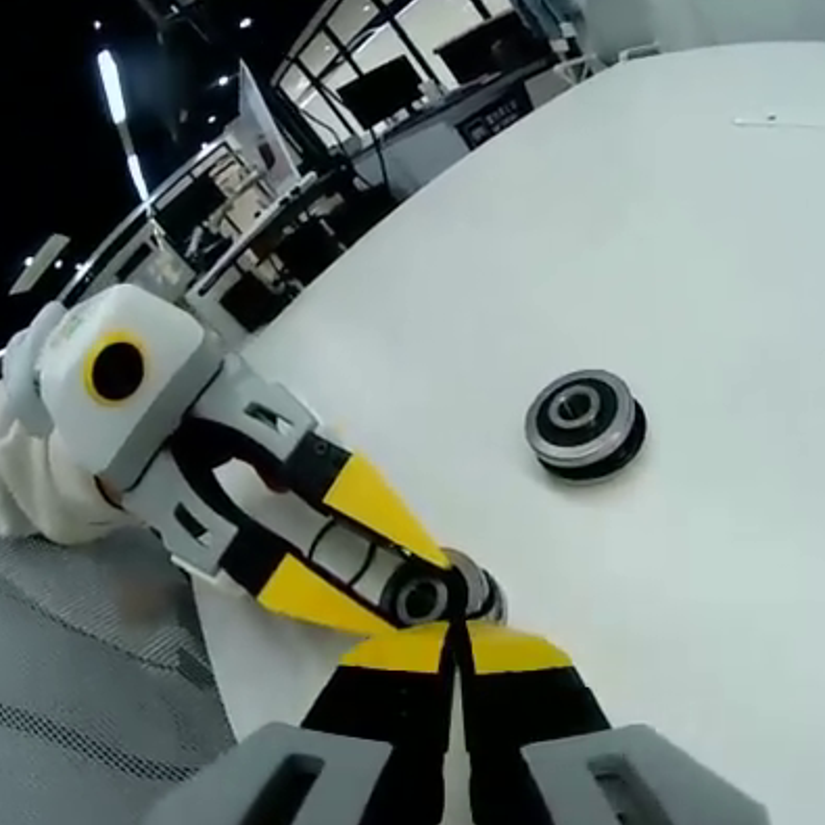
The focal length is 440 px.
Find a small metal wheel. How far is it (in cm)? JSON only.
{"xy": [585, 425], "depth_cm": 14.6}
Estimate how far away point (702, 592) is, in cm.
10.7
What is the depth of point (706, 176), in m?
0.24
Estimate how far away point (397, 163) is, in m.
2.06
